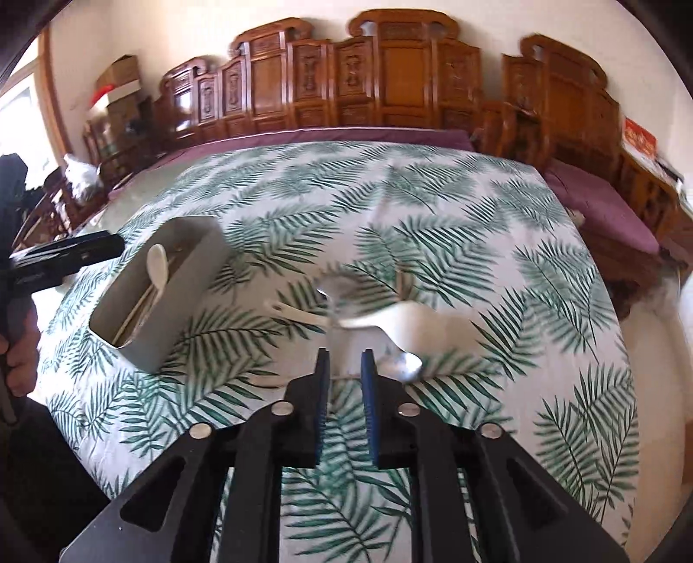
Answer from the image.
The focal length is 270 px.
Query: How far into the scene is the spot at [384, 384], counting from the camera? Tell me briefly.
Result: Around 9.4 cm.
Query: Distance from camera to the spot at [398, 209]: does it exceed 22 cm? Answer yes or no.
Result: Yes.
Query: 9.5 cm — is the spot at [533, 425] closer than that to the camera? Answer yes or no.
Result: No.
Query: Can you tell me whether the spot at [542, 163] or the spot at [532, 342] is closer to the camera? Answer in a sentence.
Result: The spot at [532, 342] is in front.
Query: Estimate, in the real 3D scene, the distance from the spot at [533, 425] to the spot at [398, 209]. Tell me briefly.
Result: 32.0 cm or so.
